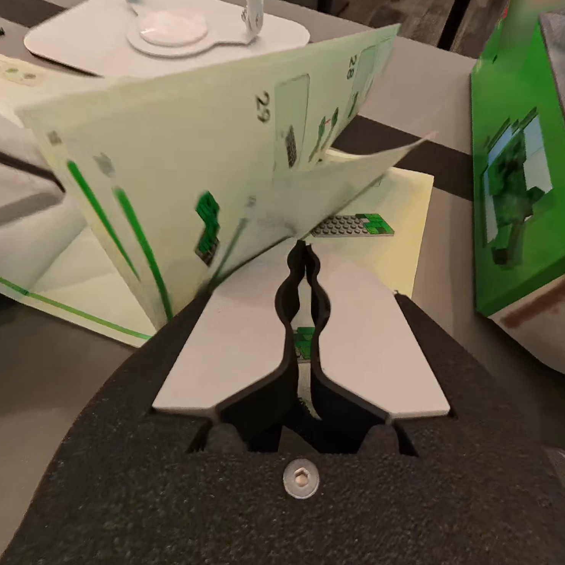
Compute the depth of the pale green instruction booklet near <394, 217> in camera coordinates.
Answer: Approximately 20 centimetres.
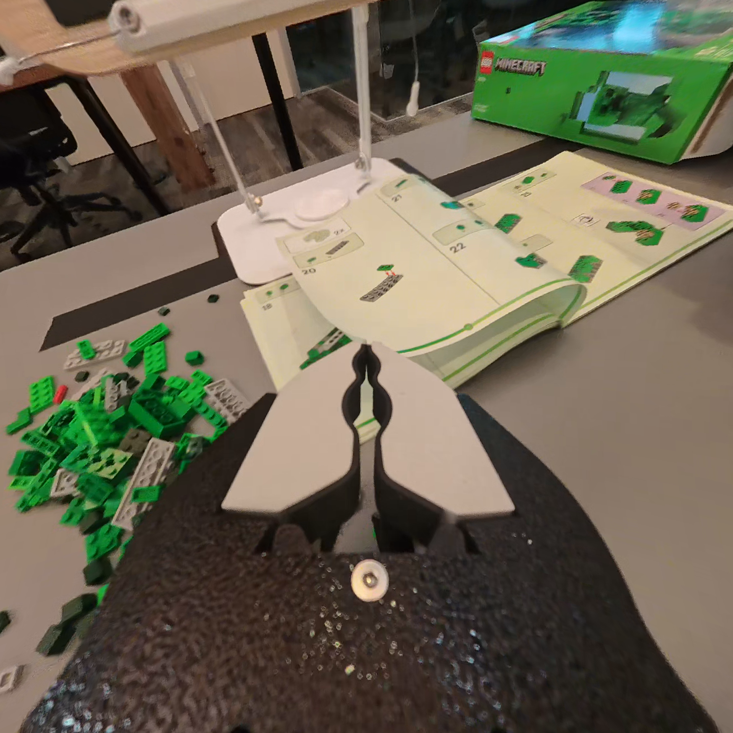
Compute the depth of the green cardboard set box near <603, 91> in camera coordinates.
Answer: Approximately 31 centimetres.
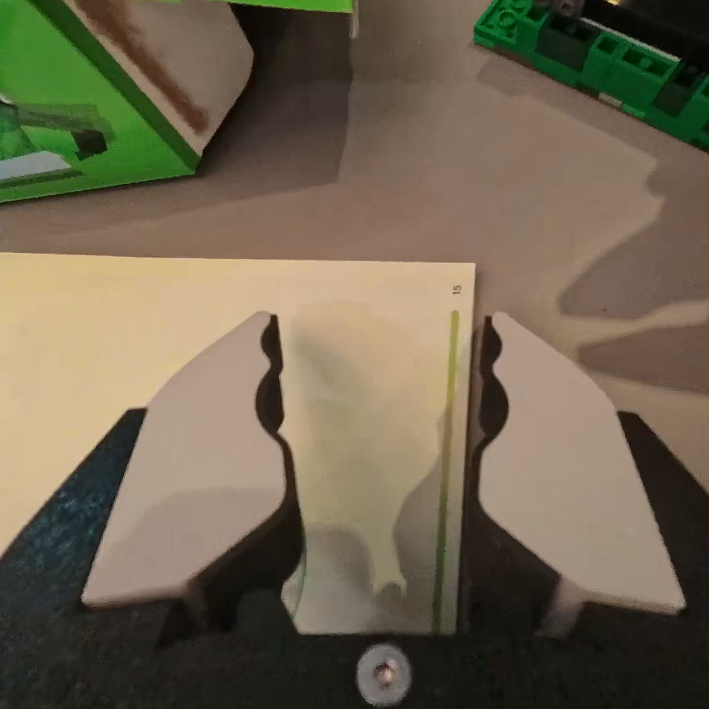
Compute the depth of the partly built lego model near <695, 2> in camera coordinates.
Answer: Approximately 12 centimetres.
